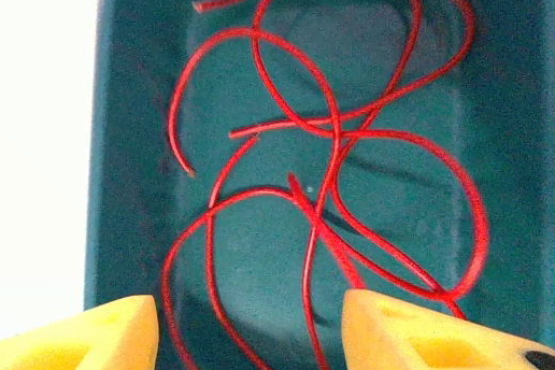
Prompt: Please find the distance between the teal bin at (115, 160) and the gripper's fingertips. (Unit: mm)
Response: 104mm

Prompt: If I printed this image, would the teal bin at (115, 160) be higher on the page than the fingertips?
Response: yes

